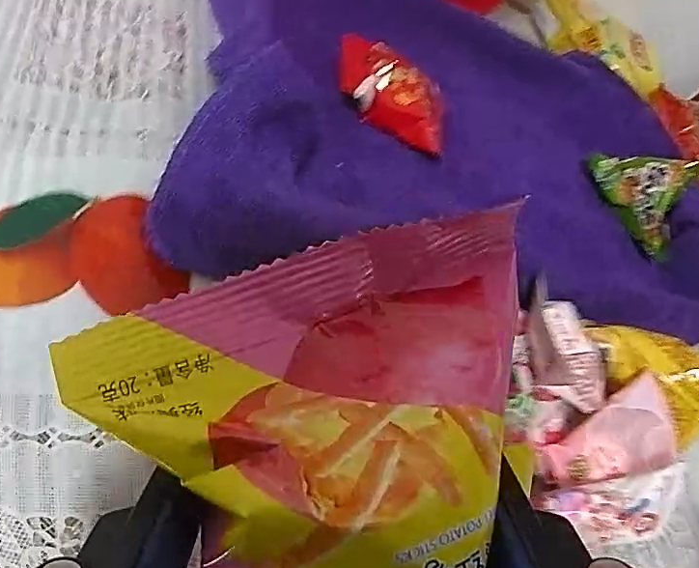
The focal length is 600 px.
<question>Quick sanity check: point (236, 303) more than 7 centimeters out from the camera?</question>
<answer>yes</answer>
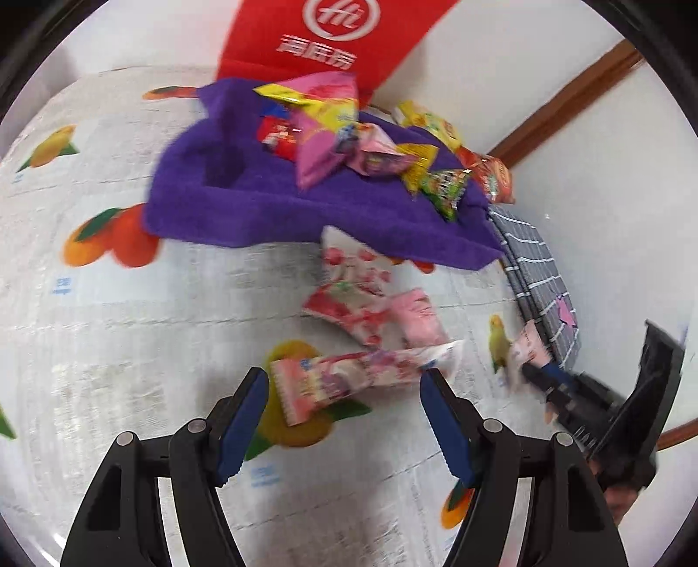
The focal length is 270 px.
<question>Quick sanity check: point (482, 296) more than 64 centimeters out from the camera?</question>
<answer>no</answer>
